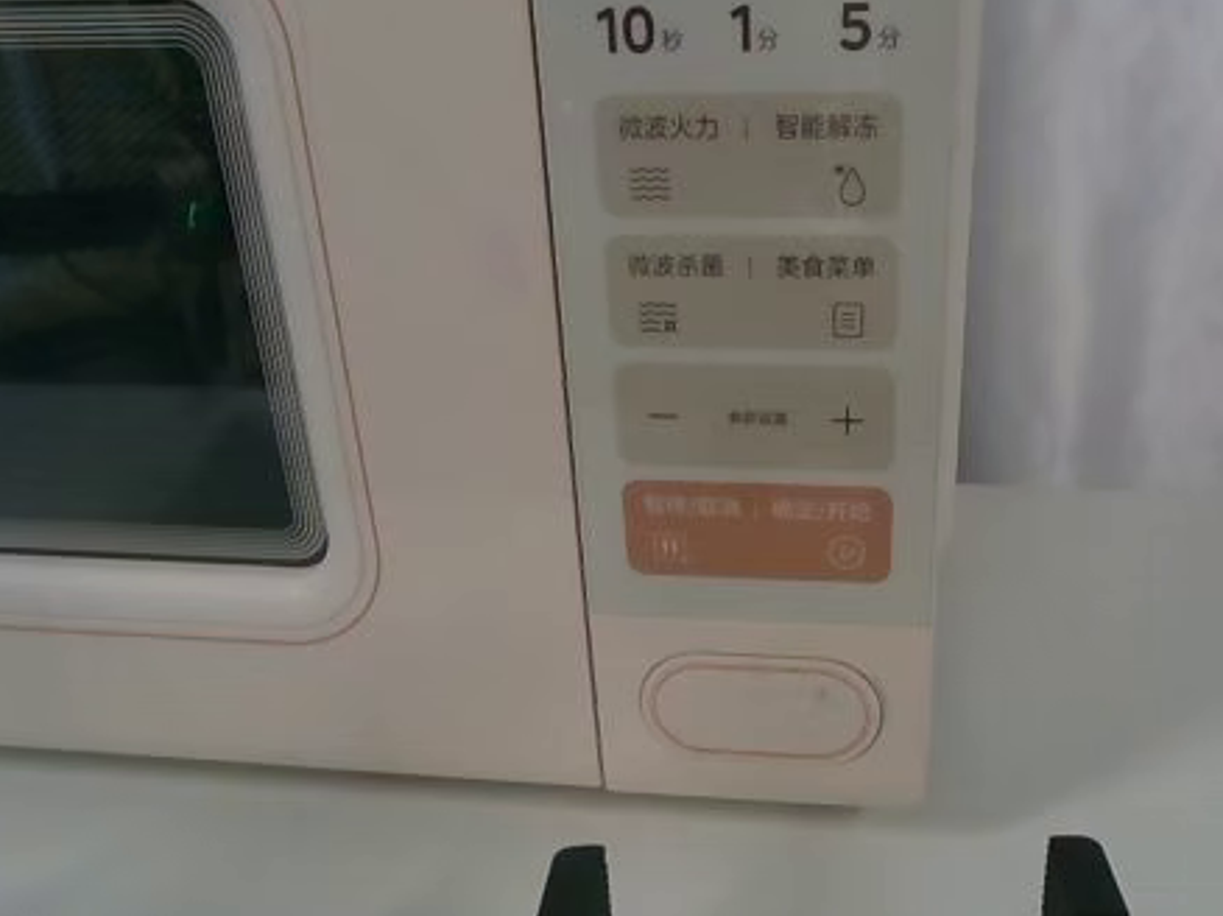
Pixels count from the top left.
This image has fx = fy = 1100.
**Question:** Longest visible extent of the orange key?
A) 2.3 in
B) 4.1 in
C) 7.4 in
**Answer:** A)

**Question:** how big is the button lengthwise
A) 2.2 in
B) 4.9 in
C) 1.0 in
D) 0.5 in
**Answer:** A)

